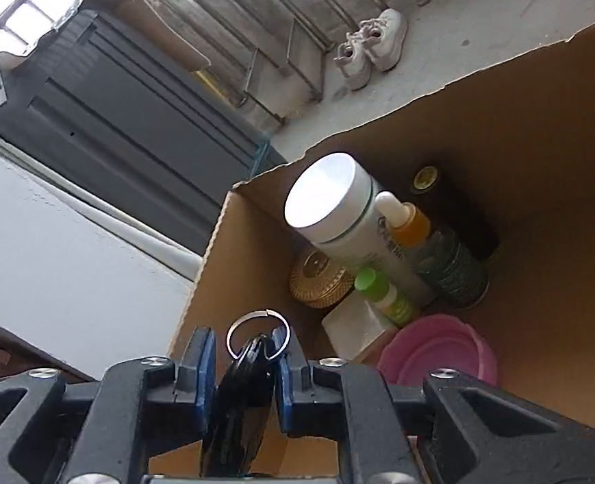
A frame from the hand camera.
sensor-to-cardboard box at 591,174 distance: 24.3 centimeters
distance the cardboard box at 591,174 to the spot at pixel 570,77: 6.7 centimeters
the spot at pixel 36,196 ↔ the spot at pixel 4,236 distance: 10.4 centimeters
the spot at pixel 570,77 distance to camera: 20.1 centimeters
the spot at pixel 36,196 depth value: 86.8 centimeters
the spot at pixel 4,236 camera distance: 81.2 centimeters
